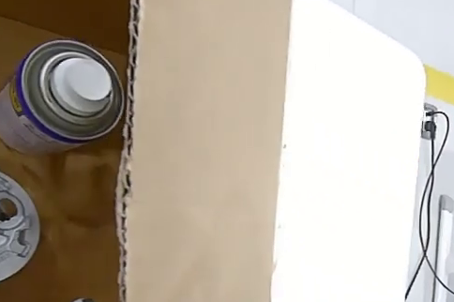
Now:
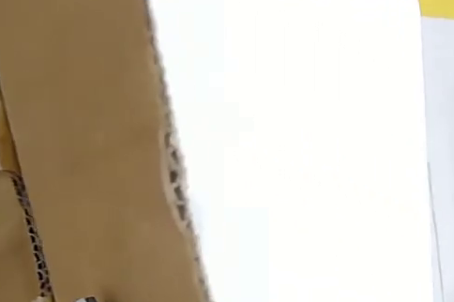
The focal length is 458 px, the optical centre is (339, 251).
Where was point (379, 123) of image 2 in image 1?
[385, 165]
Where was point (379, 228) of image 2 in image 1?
[374, 250]
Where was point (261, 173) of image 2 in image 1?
[303, 189]
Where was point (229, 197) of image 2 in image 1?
[278, 205]
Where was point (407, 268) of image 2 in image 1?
[387, 286]
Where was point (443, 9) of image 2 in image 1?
hidden
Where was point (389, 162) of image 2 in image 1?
[387, 198]
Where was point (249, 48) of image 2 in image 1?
[310, 85]
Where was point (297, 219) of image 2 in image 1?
[321, 233]
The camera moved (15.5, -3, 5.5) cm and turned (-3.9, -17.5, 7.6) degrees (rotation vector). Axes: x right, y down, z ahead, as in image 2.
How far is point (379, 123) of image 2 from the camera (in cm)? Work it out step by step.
In image 1: (385, 165)
Lens distortion: small
With the camera's turn undone = (385, 165) rotated by (3.9, 17.5, -7.6) degrees = (522, 108)
Disparity in x = 522 - 379 = 143 px
Pixels from centre = 522 - 339 = 183 px
Depth = (focal length * move right - pixels from centre * move ahead) / disparity = (458 * 15.5 - 183 * 5.5) / 143 = (7099 - 1006.5) / 143 = 6092.5 / 143 = 42.6 cm
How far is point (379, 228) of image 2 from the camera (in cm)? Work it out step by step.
In image 1: (374, 250)
Lens distortion: small
With the camera's turn undone = (374, 250) rotated by (3.9, 17.5, -7.6) degrees = (520, 203)
Disparity in x = 520 - 379 = 141 px
Pixels from centre = 520 - 339 = 181 px
Depth = (focal length * move right - pixels from centre * move ahead) / disparity = (458 * 15.5 - 181 * 5.5) / 141 = (7099 - 995.5) / 141 = 6103.5 / 141 = 43.3 cm
